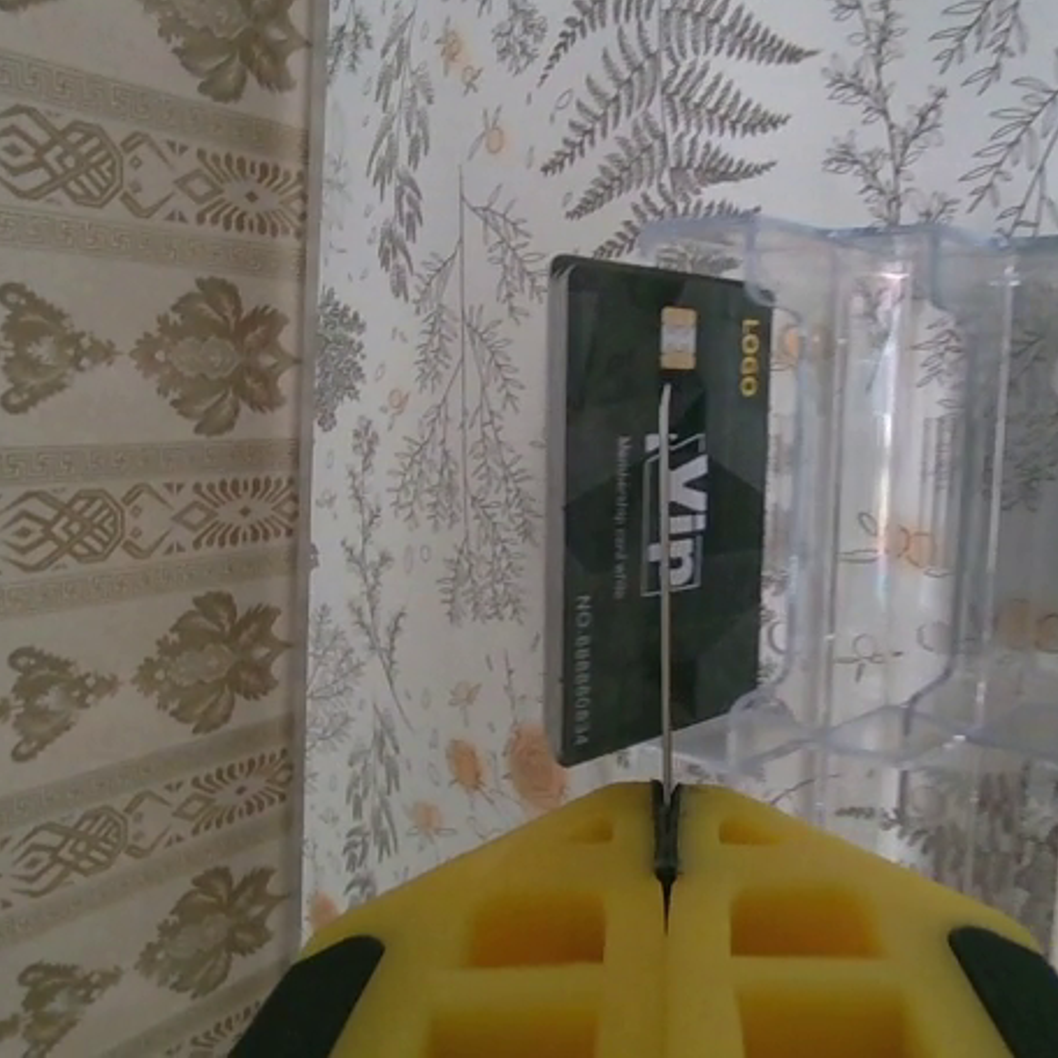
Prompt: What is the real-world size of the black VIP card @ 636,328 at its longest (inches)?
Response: 3.4 inches

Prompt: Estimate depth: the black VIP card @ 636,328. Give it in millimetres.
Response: 158 millimetres

